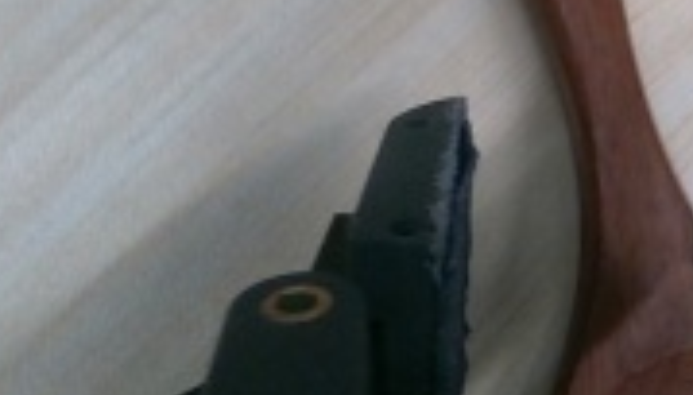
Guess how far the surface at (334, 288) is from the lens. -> About 74 mm
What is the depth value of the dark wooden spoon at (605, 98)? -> About 125 mm
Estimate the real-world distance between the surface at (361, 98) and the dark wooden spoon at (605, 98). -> About 39 mm
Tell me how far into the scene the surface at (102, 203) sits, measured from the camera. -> About 133 mm
